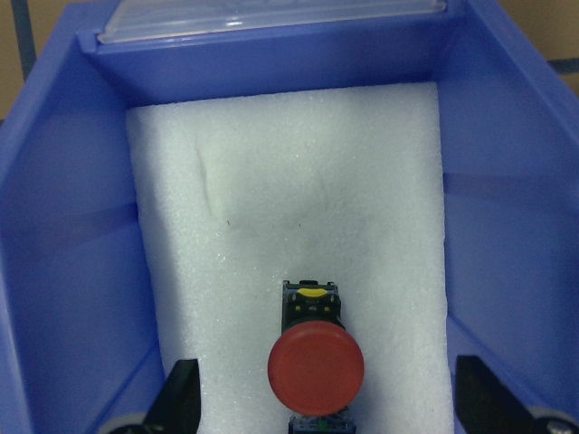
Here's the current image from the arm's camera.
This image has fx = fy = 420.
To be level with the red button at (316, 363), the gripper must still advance 0.006 m.
